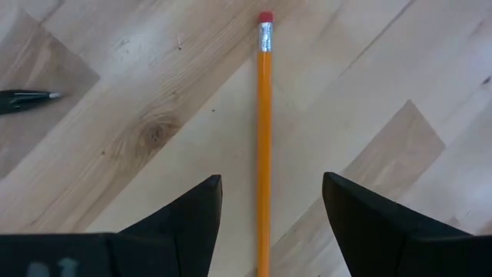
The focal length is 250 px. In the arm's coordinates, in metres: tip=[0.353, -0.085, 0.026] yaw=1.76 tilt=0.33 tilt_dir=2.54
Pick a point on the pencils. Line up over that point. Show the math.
Pencils: pixel (264, 138)
Where the gripper would land: (253, 168)
Gap right in the image ≈ 0.005 m
Gap up in the image ≈ 0.016 m
Image right, in the arm's axes = (cos(yaw), sin(yaw)) = (cos(1.76), sin(1.76)) = (-0.188, 0.982)
Image up, in the arm's axes = (-sin(yaw), cos(yaw)) = (-0.982, -0.188)
Move = gap right × image right + gap up × image up = 0.005 × (-0.188, 0.982) + 0.016 × (-0.982, -0.188) = (-0.017, 0.002) m
Target = tip + move = (0.353, -0.085) + (-0.017, 0.002) = (0.336, -0.083) m
Length of the move = √((-0.017)² + 0.002²) = 0.017 m
Lined up before the move (within 0.02 m)? 0.017 < 0.02, so yes
